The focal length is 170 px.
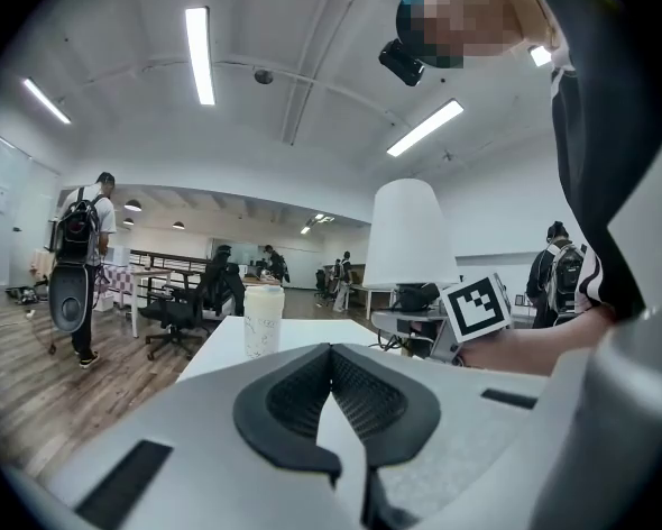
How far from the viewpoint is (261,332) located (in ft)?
1.021

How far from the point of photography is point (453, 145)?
2000 mm

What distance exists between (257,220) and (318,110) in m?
4.248

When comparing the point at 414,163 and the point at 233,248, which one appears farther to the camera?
the point at 233,248

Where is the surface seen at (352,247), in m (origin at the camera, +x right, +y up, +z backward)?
(0.693, 0.553, -5.314)

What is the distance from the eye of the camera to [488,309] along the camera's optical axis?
0.514ft

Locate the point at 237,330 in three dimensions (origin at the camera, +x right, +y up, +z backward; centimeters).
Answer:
(-32.3, -22.6, -52.1)

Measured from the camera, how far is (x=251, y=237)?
5.377m

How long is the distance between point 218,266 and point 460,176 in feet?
12.913

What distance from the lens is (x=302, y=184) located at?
2.800m

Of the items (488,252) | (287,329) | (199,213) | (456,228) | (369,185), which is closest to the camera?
(287,329)

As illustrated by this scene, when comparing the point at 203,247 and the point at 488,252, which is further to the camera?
the point at 203,247

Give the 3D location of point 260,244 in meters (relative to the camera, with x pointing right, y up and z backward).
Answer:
(-2.376, 0.705, -5.485)

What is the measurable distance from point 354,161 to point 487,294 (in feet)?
11.845

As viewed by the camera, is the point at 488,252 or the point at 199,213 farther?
the point at 199,213

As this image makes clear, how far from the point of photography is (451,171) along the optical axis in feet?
8.177

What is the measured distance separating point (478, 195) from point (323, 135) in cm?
275.1

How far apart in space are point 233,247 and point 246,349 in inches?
225.52

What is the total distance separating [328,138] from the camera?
254.5cm

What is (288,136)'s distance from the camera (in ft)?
8.224

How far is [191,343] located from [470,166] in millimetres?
4641

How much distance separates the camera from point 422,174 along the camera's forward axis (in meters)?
2.879

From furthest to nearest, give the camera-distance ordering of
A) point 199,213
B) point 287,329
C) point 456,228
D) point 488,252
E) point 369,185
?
point 199,213 > point 369,185 > point 456,228 > point 488,252 > point 287,329
